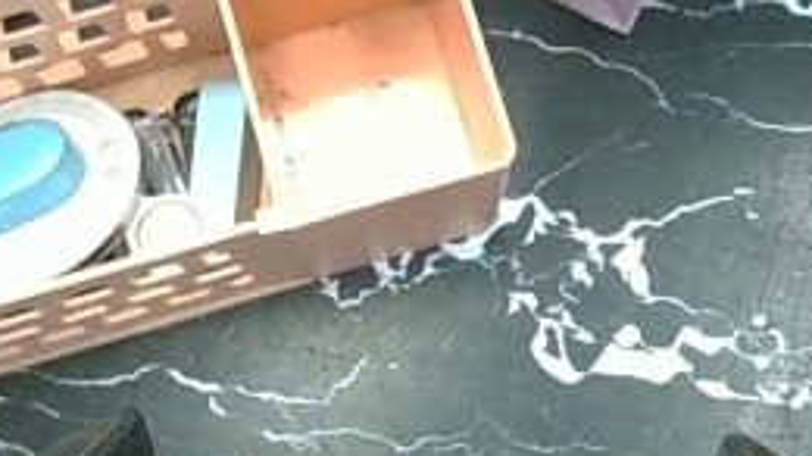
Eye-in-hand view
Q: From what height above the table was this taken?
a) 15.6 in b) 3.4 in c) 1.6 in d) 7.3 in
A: a)
